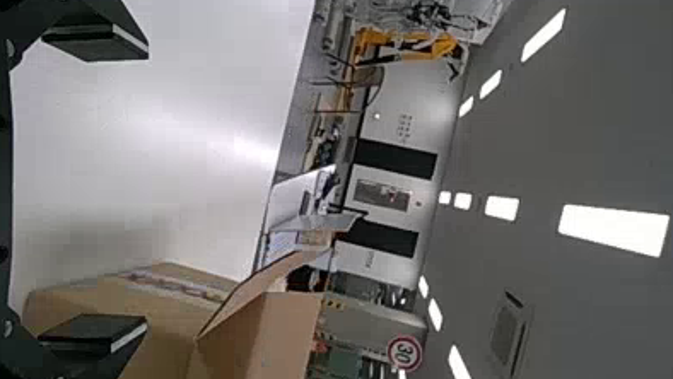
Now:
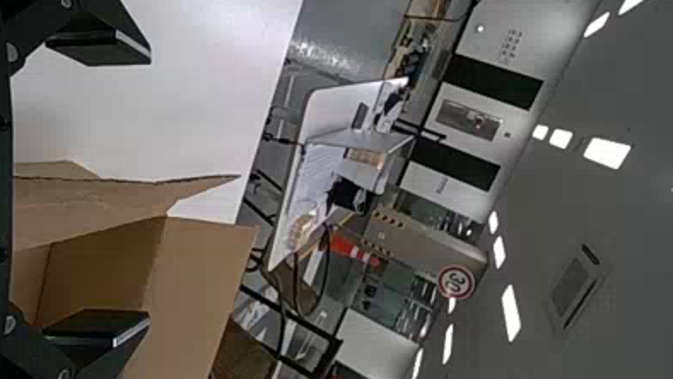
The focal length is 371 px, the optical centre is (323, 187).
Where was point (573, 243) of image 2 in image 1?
[498, 292]
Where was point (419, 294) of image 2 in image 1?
[367, 377]
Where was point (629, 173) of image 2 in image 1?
[524, 222]
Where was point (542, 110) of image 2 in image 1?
[442, 178]
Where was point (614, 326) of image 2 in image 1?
[551, 363]
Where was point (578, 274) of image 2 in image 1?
[508, 320]
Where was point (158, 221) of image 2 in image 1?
[261, 299]
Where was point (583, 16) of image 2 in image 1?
[455, 101]
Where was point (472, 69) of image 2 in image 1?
[376, 150]
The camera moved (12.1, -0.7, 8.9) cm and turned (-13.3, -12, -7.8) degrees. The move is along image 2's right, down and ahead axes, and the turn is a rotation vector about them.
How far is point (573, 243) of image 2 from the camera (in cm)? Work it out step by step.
Same point in image 1: (498, 292)
Lens distortion: small
With the camera's turn undone = (498, 292) rotated by (13.3, 12, 7.8) degrees = (581, 240)
Disparity in x = 581 - 573 = 8 px, too small to triangulate
Depth by eye ~ 395.1 cm
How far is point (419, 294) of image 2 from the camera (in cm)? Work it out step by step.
Same point in image 1: (367, 377)
Lens distortion: small
With the camera's turn undone = (367, 377) rotated by (13.3, 12, 7.8) degrees = (422, 292)
Disparity in x = 422 - 419 = 3 px, too small to triangulate
Depth by eye ~ 901.0 cm
